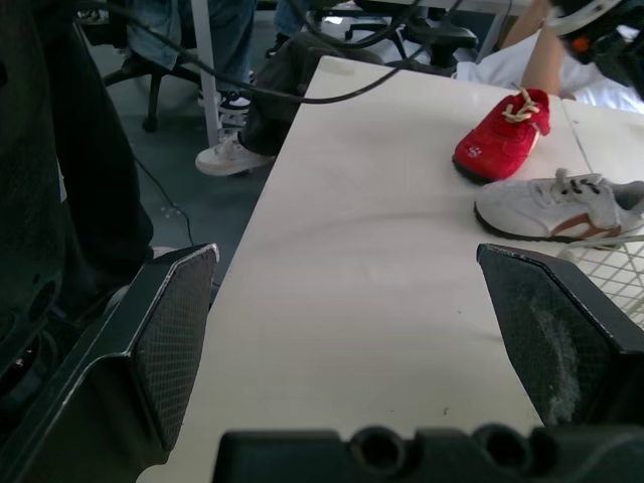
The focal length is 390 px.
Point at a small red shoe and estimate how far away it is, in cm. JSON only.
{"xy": [495, 150], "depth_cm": 43.0}
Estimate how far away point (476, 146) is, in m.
0.436
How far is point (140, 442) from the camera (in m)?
0.066
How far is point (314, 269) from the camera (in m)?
0.346
